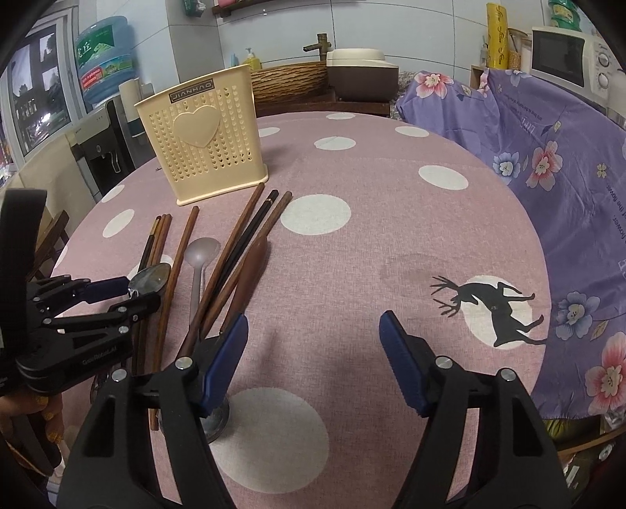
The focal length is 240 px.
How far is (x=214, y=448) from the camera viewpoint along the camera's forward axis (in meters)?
0.098

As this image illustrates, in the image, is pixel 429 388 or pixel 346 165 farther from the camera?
pixel 346 165

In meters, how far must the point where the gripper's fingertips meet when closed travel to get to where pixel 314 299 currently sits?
0.043

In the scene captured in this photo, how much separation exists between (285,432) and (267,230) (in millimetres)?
172

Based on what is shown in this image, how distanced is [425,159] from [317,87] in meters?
0.661

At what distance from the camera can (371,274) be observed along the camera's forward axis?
0.598 feet

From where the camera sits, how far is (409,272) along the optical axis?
7.05 inches

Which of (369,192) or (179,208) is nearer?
(369,192)

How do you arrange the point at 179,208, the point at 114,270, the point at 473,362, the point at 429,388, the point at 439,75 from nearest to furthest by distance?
the point at 429,388 → the point at 473,362 → the point at 114,270 → the point at 179,208 → the point at 439,75

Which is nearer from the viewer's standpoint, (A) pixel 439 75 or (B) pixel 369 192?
(B) pixel 369 192

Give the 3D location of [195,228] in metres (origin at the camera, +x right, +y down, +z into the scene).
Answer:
(-0.135, -0.028, 0.250)

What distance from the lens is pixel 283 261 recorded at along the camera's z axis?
20.1 cm

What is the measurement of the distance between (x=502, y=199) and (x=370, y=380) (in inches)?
11.12

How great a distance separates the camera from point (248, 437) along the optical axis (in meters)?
0.105

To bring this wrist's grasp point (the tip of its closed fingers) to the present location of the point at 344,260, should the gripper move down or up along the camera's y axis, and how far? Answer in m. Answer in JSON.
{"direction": "up", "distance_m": 0.030}

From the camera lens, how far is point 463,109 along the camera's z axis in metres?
0.552

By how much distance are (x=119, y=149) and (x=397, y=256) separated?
1.018 m

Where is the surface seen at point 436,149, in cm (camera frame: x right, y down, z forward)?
(21.1, -17.8, 34.8)

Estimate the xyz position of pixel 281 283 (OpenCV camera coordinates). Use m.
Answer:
(-0.024, 0.024, 0.185)

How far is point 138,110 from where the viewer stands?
185mm

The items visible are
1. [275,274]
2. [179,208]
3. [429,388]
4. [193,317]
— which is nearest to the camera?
[429,388]

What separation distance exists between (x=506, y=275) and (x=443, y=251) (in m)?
0.067

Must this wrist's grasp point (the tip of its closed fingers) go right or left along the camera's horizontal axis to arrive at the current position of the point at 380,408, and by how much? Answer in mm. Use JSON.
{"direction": "right", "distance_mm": 37}

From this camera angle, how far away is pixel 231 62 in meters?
0.915

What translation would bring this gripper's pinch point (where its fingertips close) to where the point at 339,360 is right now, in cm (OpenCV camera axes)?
(1.5, 3.0, 0.9)

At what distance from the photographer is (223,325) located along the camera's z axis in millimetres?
151

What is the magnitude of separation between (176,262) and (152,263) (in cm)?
3.4
